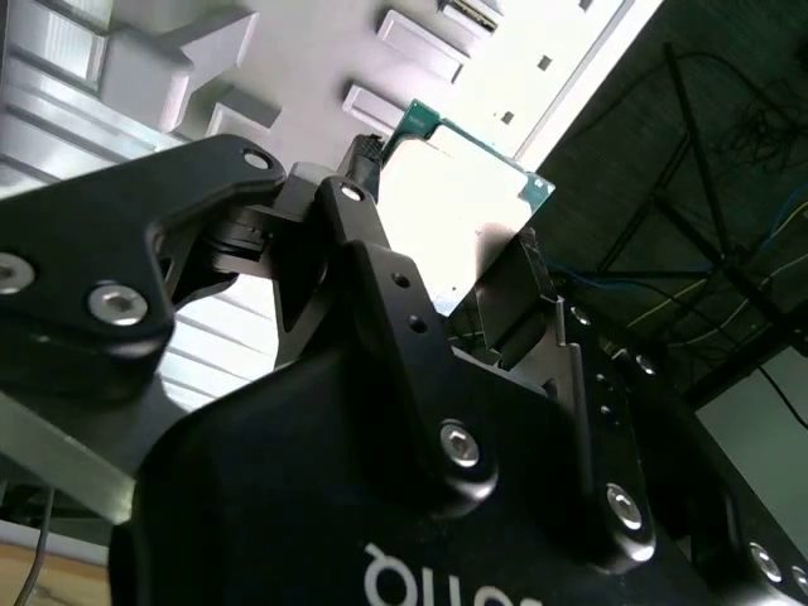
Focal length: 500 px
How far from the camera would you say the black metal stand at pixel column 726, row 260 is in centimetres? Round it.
96 cm
